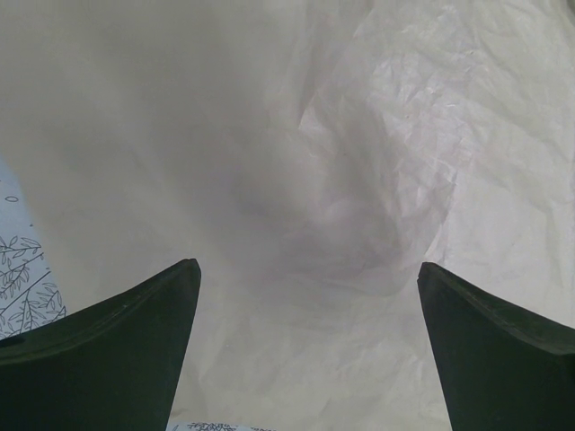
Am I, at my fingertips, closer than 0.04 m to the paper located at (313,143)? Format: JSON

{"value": false}

